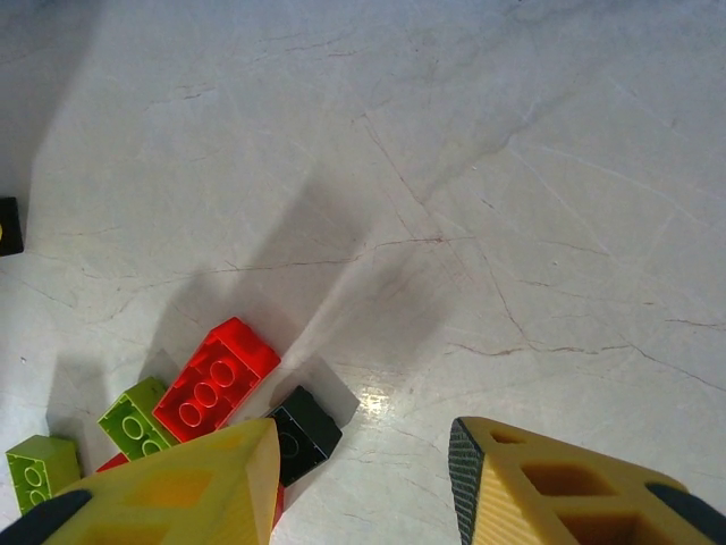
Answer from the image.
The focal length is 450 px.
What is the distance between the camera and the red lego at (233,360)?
Around 201 millimetres.
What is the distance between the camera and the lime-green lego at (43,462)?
Around 257 millimetres.
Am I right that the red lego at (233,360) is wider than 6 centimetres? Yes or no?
No.
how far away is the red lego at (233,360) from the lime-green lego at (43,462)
Just about 155 millimetres.
